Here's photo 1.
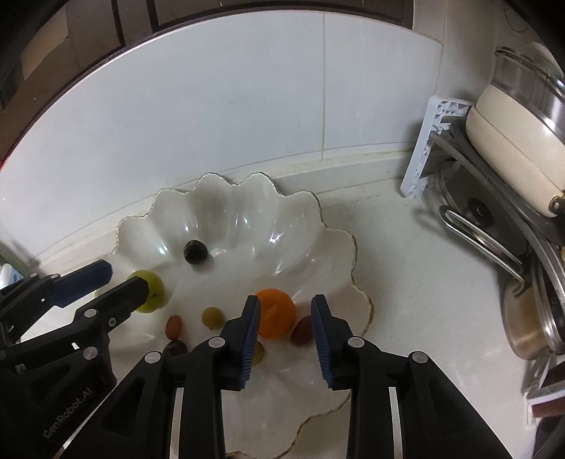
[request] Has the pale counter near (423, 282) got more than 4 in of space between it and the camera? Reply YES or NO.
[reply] YES.
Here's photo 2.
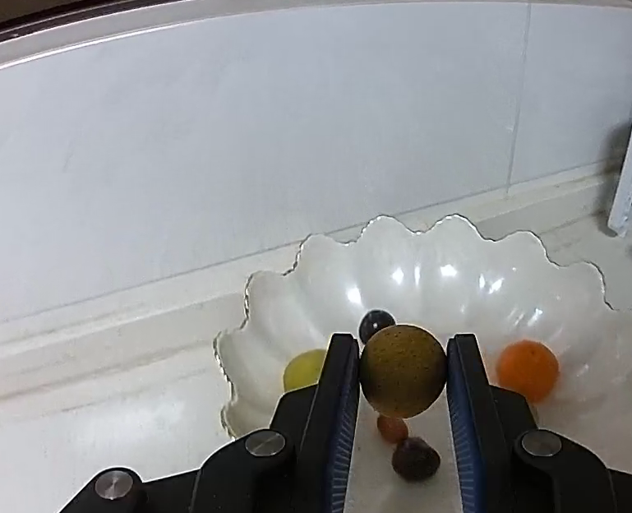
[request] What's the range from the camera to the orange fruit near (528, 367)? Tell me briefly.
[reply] About 12.4 in from the camera.
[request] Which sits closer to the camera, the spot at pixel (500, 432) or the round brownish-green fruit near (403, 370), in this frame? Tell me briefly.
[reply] Should be the spot at pixel (500, 432).
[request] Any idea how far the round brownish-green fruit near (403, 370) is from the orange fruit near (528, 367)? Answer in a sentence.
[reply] That's roughly 9.4 in.
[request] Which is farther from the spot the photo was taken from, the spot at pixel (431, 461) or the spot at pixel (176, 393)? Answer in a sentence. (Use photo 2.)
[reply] That would be the spot at pixel (176, 393).
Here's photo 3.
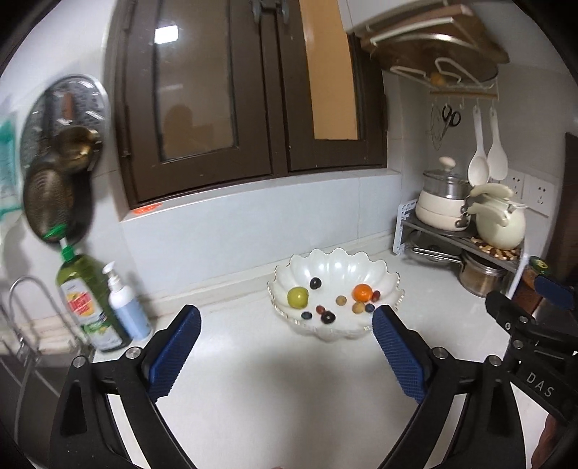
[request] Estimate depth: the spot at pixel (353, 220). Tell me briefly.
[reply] Estimated at 23.7 in.
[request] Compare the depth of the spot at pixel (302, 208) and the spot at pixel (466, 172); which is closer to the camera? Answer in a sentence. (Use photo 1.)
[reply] I'd say the spot at pixel (302, 208).
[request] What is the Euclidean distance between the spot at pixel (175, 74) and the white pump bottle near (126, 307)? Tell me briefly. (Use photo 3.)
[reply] About 20.4 in, straight-line.
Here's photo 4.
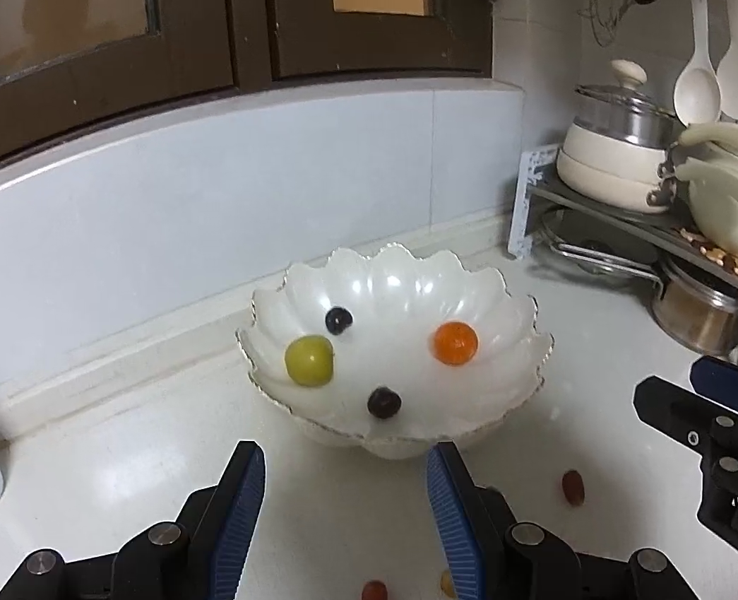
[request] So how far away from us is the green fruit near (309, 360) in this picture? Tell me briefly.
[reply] 15.0 in or so.
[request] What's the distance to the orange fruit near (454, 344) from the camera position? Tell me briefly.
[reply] Roughly 16.3 in.
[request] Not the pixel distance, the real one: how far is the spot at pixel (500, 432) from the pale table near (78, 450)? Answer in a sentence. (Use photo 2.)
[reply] I get 13.5 in.
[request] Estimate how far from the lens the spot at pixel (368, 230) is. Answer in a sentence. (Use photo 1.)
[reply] Its depth is about 10.6 in.
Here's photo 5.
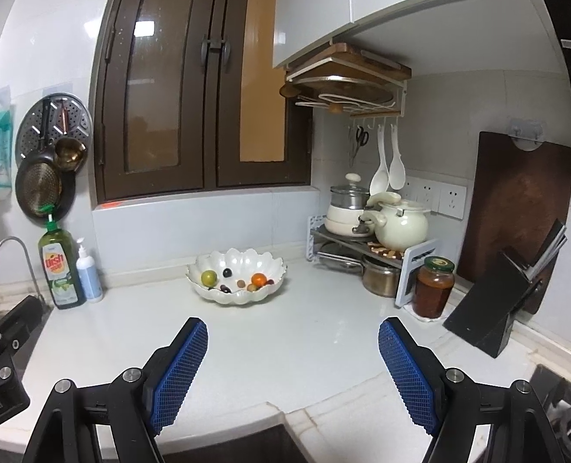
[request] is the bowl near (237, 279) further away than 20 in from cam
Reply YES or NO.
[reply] YES.
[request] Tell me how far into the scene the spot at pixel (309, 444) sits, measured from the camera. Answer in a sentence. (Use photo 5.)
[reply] The depth is 11.6 in.
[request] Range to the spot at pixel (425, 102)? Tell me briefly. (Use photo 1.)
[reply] Looks like 8.8 in.
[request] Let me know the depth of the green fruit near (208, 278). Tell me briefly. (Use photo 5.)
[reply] Roughly 28.6 in.
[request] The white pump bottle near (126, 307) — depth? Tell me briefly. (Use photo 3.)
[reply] Approximately 13.4 in.
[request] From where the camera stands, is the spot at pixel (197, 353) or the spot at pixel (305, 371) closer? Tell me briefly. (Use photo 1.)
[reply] Looks like the spot at pixel (197, 353).
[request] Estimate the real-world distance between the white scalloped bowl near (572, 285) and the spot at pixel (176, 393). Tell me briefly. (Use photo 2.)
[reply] Best guess: 12.4 in.
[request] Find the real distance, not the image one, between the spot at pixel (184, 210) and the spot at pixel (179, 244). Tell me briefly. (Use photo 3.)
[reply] About 3.0 in.
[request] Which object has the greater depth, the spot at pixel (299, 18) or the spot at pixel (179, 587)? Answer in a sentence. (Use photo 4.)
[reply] The spot at pixel (299, 18) is further.
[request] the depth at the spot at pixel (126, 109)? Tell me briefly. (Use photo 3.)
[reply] 12.9 in, roughly.
